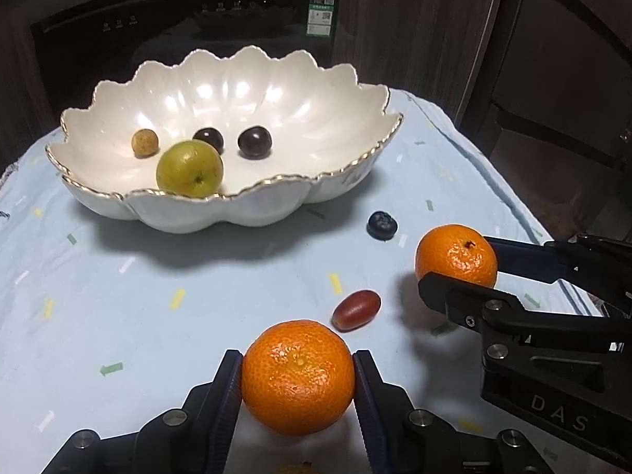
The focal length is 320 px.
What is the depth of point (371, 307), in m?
0.174
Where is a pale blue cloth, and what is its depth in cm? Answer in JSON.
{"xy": [93, 318], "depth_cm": 16.7}
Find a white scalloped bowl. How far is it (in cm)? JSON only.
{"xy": [327, 96], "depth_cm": 28.8}
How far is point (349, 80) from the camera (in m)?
0.270
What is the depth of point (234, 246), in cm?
20.8
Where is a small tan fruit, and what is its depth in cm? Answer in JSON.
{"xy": [144, 142], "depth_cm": 24.5}
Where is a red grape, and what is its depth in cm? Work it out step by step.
Position in the image: (356, 309)
Endpoints: (346, 297), (365, 325)
Span in the image = √((365 - 346)² + (325 - 297)²) = 34 px
Real span ≈ 1.9 cm
Depth = focal length × real span / span in the image = 320 × 1.9 / 34 = 17.9 cm
